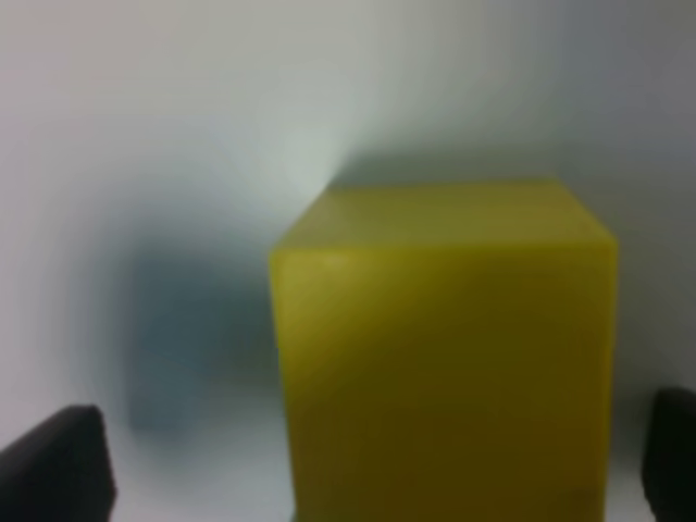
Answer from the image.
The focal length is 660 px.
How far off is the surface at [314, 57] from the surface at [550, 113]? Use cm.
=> 4.2 centimetres
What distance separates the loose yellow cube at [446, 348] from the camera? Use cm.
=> 9.3 centimetres
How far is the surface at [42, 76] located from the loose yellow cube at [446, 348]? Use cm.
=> 8.8 centimetres
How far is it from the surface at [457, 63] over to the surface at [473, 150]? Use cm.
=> 1.5 centimetres
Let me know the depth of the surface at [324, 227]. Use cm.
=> 10.0 centimetres
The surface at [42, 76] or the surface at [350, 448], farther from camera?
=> The surface at [42, 76]
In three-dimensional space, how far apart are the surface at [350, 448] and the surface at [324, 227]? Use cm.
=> 3.3 centimetres
